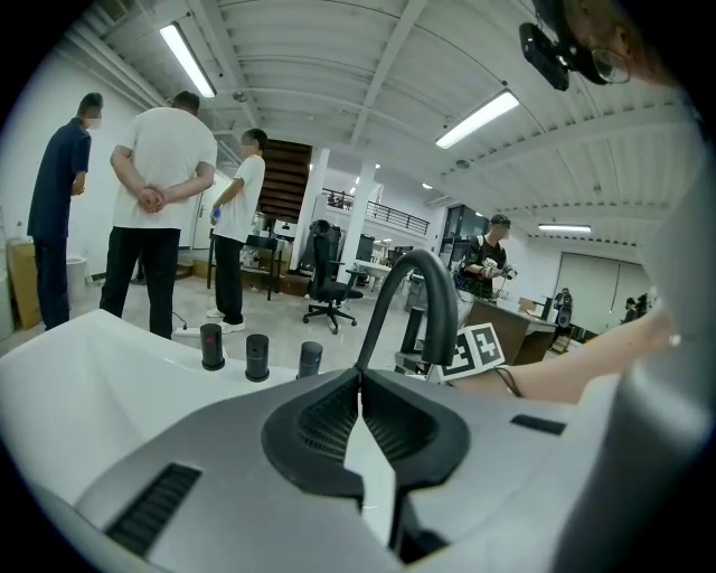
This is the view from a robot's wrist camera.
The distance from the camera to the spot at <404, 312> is 3.25 m.
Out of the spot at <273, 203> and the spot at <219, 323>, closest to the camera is the spot at <219, 323>.
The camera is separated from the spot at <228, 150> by 2.59 m.
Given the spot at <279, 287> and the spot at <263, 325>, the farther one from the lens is the spot at <279, 287>.
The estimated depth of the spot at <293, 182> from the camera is 3.42 m.
